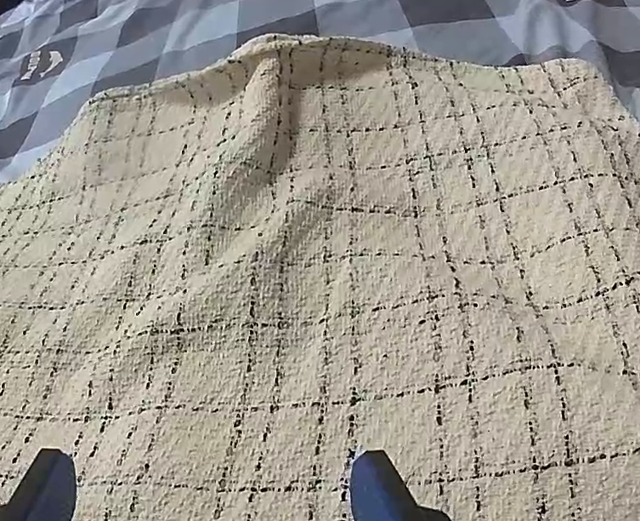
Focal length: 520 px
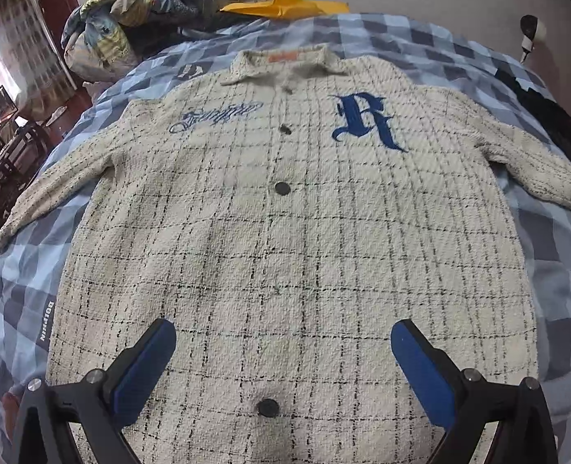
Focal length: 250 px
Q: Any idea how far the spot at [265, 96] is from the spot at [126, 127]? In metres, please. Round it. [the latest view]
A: 0.24 m.
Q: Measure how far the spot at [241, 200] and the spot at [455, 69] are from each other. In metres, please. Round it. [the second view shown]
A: 0.60 m.
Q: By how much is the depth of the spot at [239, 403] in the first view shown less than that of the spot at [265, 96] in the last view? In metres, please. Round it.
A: 0.16 m.
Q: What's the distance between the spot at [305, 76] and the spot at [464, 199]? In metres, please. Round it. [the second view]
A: 0.31 m.
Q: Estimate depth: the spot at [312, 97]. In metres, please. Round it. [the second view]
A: 0.34 m.
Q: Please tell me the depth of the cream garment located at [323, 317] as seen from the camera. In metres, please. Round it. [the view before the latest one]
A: 0.20 m.
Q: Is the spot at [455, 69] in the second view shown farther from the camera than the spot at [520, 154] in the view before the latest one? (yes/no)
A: Yes.
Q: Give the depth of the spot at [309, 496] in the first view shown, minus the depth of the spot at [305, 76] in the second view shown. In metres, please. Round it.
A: -0.21 m.
